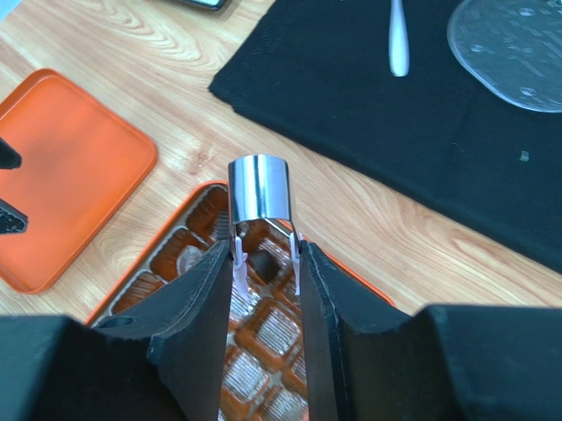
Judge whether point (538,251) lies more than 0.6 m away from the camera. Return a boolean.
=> false
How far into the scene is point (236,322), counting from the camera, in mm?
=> 305 mm
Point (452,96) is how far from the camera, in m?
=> 0.358 m
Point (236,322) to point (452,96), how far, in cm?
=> 28.3 cm
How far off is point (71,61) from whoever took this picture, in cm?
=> 40.9 cm
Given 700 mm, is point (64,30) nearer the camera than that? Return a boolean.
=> true
